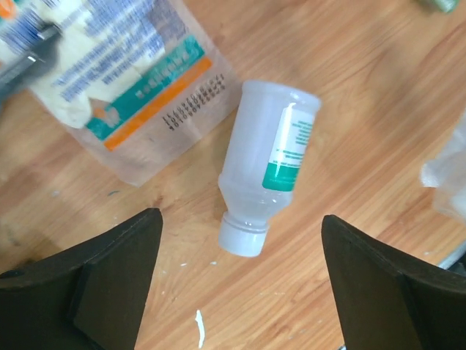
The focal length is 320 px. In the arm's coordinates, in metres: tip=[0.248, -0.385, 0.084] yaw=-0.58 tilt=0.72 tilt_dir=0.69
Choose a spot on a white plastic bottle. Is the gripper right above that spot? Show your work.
White plastic bottle: pixel (278, 109)
Going straight down, the gripper lands at: (225, 199)
Error right in the picture: about 0.024 m
Error up in the picture: about 0.051 m
Picture right, in the arm's axes = (cos(yaw), sin(yaw)) = (cos(-0.58), sin(-0.58)) = (0.836, -0.548)
Picture up, in the arm's axes = (-sin(yaw), cos(yaw)) = (0.548, 0.836)
Move = error right * picture right + error up * picture up = 0.024 * (0.836, -0.548) + 0.051 * (0.548, 0.836) = (0.048, 0.029) m
Target = tip + move = (0.248, -0.385) + (0.048, 0.029) = (0.296, -0.356) m
Length of the move = sqrt(0.048^2 + 0.029^2) = 0.056 m
Lined up (within 0.02 m)? 0.056 >= 0.02, so no
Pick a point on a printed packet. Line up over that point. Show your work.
Printed packet: pixel (139, 89)
Going straight down, the gripper lands at: (225, 199)
Error right in the picture: about -0.046 m
Error up in the picture: about 0.062 m
Picture right, in the arm's axes = (cos(yaw), sin(yaw)) = (cos(-0.58), sin(-0.58)) = (0.836, -0.548)
Picture up, in the arm's axes = (-sin(yaw), cos(yaw)) = (0.548, 0.836)
Move = error right * picture right + error up * picture up = -0.046 * (0.836, -0.548) + 0.062 * (0.548, 0.836) = (-0.004, 0.077) m
Target = tip + move = (0.248, -0.385) + (-0.004, 0.077) = (0.244, -0.308) m
Length of the move = sqrt((-0.004)^2 + 0.077^2) = 0.077 m
Lined up already (within 0.02 m)? 0.077 >= 0.02, so no
